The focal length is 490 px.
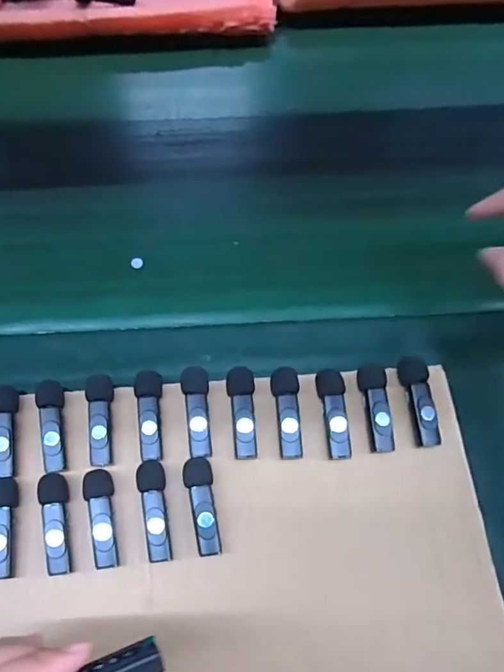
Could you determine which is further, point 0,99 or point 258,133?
point 0,99

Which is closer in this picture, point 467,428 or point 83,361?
point 83,361

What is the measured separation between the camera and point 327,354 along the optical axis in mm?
403

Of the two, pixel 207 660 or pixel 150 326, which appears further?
pixel 150 326

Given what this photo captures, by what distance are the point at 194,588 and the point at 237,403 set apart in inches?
5.01

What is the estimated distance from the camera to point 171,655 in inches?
10.75

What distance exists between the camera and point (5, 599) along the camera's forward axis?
275mm

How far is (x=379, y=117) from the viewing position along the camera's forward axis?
568 mm

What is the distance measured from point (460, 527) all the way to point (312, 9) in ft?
1.80

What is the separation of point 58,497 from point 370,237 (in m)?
0.35

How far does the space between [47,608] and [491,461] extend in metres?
0.37

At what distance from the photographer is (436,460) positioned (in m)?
0.34

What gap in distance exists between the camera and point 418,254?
1.523 feet

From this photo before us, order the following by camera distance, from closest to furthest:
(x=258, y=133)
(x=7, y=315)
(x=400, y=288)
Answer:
(x=7, y=315)
(x=400, y=288)
(x=258, y=133)

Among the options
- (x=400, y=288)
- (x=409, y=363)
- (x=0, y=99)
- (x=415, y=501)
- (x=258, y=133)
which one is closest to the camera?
(x=415, y=501)

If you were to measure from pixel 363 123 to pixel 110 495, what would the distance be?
0.45 metres

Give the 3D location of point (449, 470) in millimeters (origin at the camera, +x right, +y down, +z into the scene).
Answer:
(135, 95, 343)

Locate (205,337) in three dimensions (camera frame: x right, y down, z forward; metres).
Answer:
(-0.040, 0.003, 0.412)

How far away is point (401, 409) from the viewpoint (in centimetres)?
35.7

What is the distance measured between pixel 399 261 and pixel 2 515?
1.257ft

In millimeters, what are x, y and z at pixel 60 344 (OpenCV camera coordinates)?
(-160, 8, 396)

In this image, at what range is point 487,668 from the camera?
0.29 meters

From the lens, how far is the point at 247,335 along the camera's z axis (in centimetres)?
41.6
